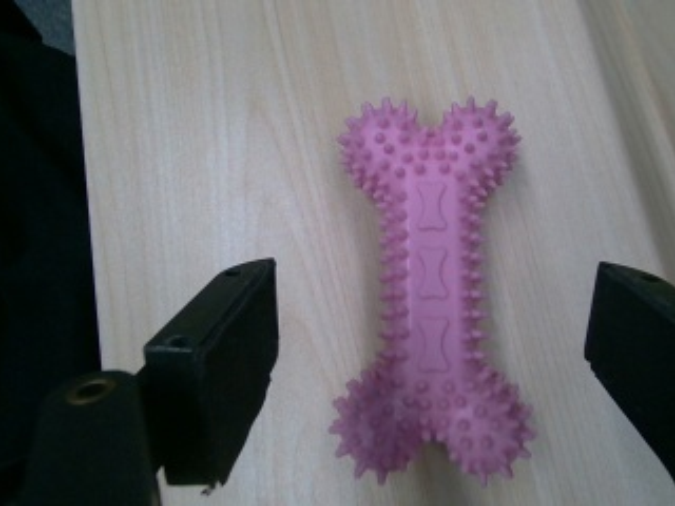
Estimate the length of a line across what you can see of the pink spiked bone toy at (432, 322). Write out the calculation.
Actual size ≈ 9.6 cm
Endpoints: (432, 129), (432, 439)
Size in the image = 439 - 129 = 310 px
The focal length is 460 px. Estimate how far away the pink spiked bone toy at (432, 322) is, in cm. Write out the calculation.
Depth = focal length · actual size / size in the image = 460 · 9.6 / 310 = 14.2 cm
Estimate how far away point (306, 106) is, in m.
0.180
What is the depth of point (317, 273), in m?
0.167
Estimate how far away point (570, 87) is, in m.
0.176
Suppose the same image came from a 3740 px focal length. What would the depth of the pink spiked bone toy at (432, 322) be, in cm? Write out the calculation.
Depth = focal length · actual size / size in the image = 3740 · 9.6 / 310 = 115.8 cm
